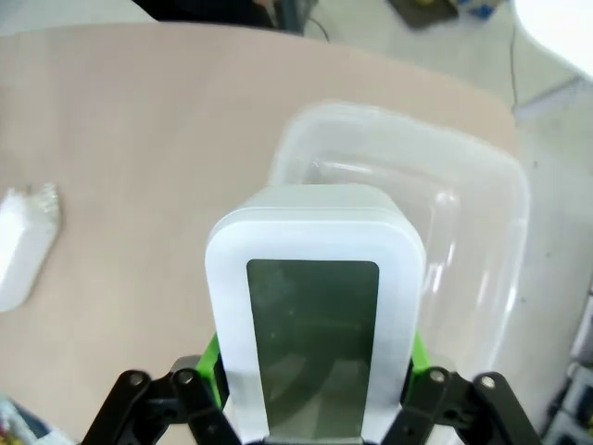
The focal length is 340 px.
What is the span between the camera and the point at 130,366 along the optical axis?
347mm

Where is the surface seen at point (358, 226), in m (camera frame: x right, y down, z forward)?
(0.016, -0.001, 0.084)

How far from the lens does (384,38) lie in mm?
1212

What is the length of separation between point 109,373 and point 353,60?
0.47 metres

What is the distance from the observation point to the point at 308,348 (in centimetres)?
9.9

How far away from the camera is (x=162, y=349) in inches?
13.56

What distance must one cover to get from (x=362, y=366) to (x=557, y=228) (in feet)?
4.96

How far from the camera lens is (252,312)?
0.10m

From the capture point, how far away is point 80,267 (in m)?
0.34

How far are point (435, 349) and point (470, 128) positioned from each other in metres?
0.25

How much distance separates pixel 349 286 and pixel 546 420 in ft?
6.28

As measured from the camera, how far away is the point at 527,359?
1156 millimetres

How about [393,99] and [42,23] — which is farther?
[42,23]

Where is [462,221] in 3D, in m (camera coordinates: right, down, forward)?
(0.179, -0.009, 0.330)

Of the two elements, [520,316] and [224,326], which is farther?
[520,316]

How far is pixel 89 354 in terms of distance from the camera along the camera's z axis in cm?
34.8

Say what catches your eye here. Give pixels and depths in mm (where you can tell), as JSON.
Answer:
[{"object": "clear plastic tub", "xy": [469, 217]}, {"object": "bare white clock", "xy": [313, 307], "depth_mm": 94}]

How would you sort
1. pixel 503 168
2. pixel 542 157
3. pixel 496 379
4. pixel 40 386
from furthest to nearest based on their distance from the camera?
pixel 542 157 > pixel 40 386 > pixel 503 168 > pixel 496 379
